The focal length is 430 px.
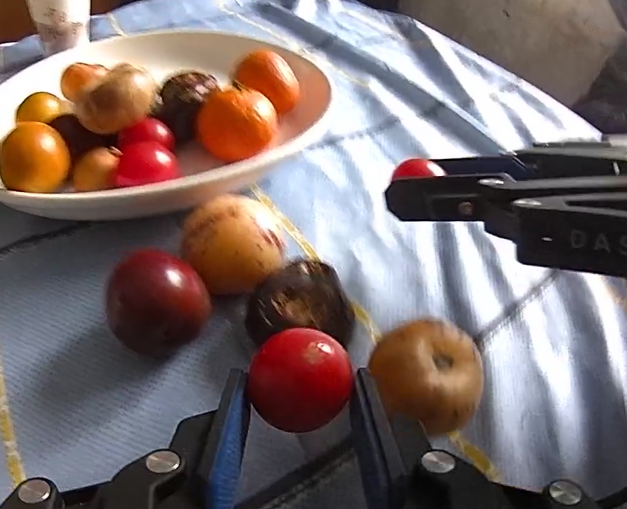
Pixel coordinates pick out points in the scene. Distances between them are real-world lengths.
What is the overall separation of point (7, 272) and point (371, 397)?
0.184m

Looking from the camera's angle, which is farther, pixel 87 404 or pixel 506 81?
pixel 506 81

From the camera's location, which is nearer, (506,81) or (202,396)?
(202,396)

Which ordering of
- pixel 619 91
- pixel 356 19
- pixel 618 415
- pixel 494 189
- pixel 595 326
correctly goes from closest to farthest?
pixel 494 189, pixel 618 415, pixel 595 326, pixel 356 19, pixel 619 91

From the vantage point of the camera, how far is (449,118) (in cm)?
32.6

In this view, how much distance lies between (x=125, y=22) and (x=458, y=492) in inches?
22.74

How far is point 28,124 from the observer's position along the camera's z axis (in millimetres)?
167

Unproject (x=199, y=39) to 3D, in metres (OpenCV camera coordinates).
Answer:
(-0.099, -0.193, 0.337)

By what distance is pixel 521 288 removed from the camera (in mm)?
210

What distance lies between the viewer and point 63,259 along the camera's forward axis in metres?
0.185

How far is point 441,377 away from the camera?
13.8 centimetres

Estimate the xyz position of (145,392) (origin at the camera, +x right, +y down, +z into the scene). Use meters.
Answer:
(-0.063, 0.052, 0.147)

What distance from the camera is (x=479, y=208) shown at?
5.70 inches

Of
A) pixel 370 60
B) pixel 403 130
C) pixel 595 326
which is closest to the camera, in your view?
pixel 595 326

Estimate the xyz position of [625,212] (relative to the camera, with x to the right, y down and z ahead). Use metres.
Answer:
(0.087, -0.013, 0.095)

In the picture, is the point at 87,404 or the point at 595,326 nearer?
the point at 87,404

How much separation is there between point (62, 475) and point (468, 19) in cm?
170.9

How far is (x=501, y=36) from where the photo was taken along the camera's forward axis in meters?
1.303

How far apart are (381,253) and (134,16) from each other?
48.0 cm

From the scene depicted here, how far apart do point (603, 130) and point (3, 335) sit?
51.96 inches

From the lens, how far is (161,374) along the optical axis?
0.502 ft

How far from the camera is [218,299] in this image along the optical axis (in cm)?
18.1
